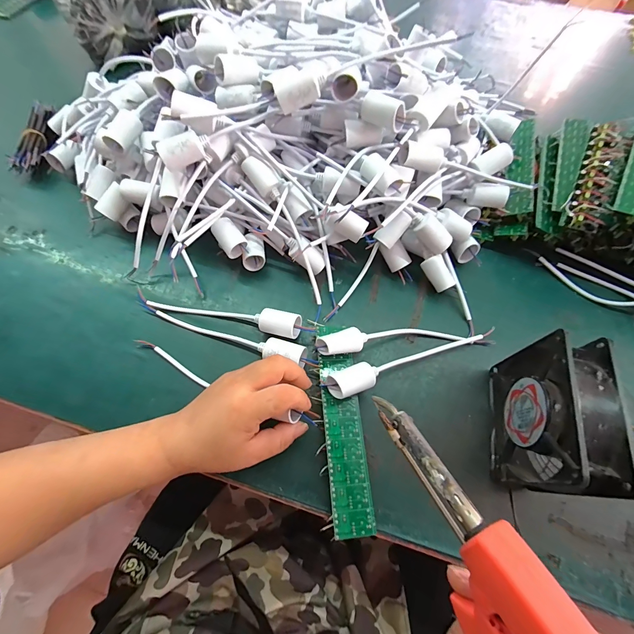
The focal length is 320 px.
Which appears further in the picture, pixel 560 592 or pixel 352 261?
pixel 352 261

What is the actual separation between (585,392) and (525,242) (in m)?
0.27

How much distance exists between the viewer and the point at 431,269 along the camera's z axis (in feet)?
1.27

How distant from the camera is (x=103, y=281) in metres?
0.40

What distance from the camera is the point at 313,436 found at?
12.96 inches

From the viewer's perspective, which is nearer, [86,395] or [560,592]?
[560,592]

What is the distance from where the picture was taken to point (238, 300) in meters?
0.40

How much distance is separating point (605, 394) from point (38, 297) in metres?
0.59

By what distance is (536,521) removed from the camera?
0.994 ft

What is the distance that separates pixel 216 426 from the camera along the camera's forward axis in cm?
26.3

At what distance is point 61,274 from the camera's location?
407mm

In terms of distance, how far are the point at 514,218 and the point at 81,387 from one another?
1.838 feet

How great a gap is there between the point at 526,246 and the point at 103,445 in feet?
1.78

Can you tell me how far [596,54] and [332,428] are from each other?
40.91 inches

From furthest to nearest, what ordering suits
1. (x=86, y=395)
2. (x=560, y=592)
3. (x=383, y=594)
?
(x=383, y=594) → (x=86, y=395) → (x=560, y=592)

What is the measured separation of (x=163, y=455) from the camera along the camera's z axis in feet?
0.88

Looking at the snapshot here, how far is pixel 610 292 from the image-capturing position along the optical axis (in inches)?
16.45

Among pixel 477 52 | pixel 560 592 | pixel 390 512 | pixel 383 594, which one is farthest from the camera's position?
pixel 477 52

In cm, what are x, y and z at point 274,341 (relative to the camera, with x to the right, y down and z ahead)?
(-4.6, 2.7, 34.9)

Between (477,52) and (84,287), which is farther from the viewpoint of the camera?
(477,52)

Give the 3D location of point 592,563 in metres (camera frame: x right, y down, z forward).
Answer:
(0.249, 0.223, 0.289)

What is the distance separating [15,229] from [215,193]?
0.29 meters

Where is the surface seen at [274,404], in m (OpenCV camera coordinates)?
(-0.035, 0.072, 0.262)
